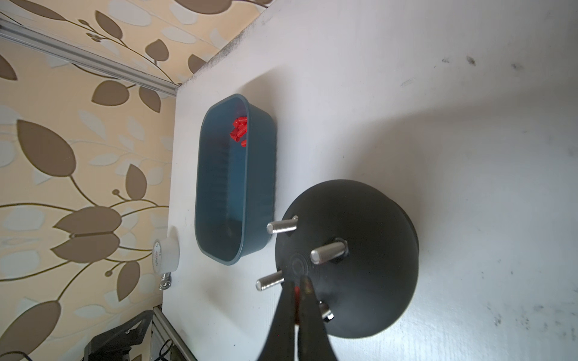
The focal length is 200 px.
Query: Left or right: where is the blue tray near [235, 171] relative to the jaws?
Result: Confirmed: left.
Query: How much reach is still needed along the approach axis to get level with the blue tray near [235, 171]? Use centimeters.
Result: Approximately 31.4 centimeters.
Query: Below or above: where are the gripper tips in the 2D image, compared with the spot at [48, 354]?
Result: In the 2D image, the gripper tips are above the spot at [48, 354].
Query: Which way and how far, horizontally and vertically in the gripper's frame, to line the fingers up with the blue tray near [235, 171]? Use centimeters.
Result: Move 12.3 centimeters left and 8.8 centimeters down.
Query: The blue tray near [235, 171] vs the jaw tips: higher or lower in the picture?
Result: The blue tray near [235, 171] is higher in the picture.
